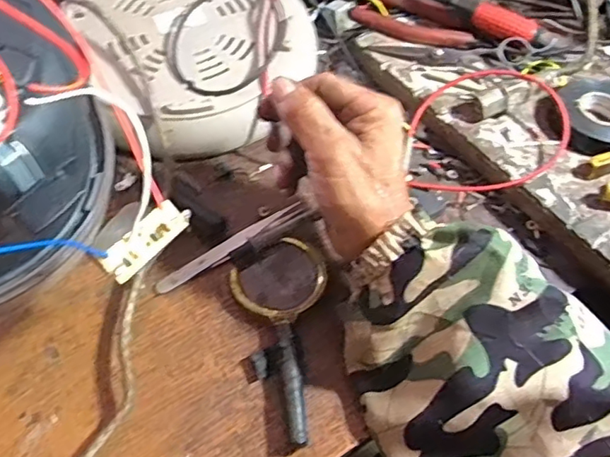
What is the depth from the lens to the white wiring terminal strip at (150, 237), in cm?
30.3
